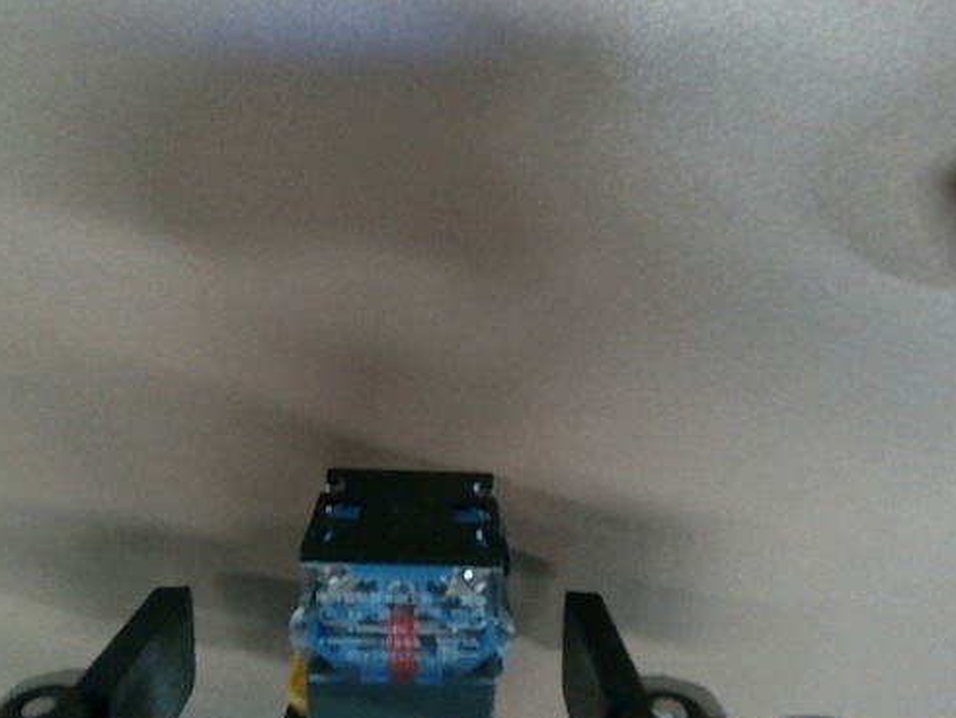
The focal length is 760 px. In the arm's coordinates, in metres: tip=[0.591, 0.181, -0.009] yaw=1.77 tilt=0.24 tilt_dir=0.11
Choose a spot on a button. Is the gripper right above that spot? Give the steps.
Button: pixel (391, 625)
Where the gripper would land: (384, 619)
Gap right in the picture ≈ 0.004 m
Gap up in the picture ≈ 0.027 m
Picture right, in the arm's axes = (cos(yaw), sin(yaw)) = (cos(1.77), sin(1.77)) = (-0.198, 0.980)
Picture up, in the arm's axes = (-sin(yaw), cos(yaw)) = (-0.980, -0.198)
Move = gap right * picture right + gap up * picture up = 0.004 * (-0.198, 0.980) + 0.027 * (-0.980, -0.198) = (-0.027, -0.001) m
Target = tip + move = (0.591, 0.181) + (-0.027, -0.001) = (0.564, 0.180) m
Distance to move = sqrt((-0.027)^2 + (-0.001)^2) = 0.027 m
Lined up (within 0.02 m)? 0.027 >= 0.02, so no
